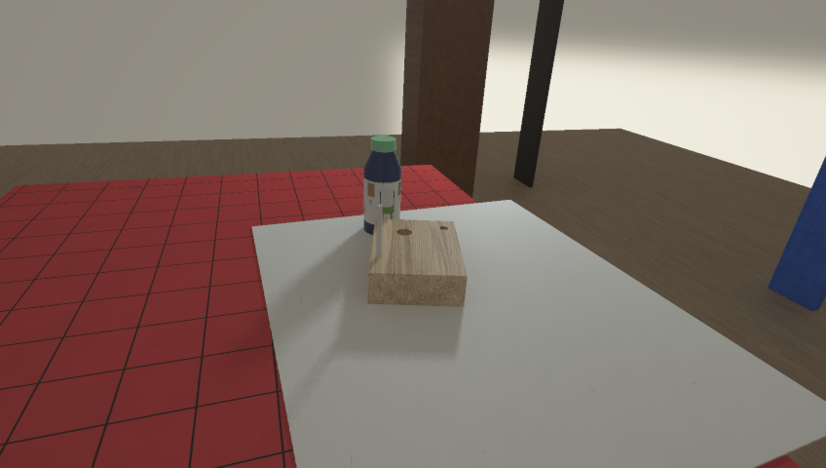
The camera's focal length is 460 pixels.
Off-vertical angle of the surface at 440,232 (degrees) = 86
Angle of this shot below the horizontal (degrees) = 25
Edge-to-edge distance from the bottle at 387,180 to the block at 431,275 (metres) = 0.02
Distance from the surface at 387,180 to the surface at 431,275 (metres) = 0.17
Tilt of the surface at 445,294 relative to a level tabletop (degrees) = 90
